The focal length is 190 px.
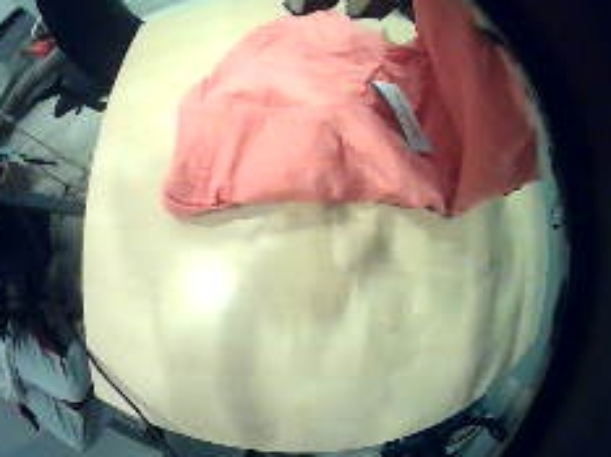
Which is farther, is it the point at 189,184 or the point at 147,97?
the point at 147,97

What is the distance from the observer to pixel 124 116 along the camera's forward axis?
0.173 metres

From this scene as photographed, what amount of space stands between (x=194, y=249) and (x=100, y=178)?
0.592 feet

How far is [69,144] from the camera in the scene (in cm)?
69.1

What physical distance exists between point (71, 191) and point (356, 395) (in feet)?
5.790

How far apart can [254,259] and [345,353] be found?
0.137 metres

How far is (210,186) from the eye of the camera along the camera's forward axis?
0.139 m

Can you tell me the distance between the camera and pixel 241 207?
0.608 feet

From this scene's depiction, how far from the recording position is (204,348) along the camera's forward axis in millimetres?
164

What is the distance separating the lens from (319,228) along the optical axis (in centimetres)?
19.6

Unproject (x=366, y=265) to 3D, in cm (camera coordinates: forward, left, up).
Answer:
(20.1, -6.2, -3.5)

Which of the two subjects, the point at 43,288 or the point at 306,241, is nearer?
the point at 306,241

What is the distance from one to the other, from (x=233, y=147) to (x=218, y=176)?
2.7 cm

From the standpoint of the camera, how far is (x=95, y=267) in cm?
14.5

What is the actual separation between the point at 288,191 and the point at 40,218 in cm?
188.8

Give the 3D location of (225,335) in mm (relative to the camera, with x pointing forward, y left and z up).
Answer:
(170, 73, -110)

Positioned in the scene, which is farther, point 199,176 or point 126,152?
point 126,152

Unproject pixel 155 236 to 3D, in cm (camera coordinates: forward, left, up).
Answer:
(16.6, 15.7, -0.7)

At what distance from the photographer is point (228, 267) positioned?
177 mm

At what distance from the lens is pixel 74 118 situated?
717mm
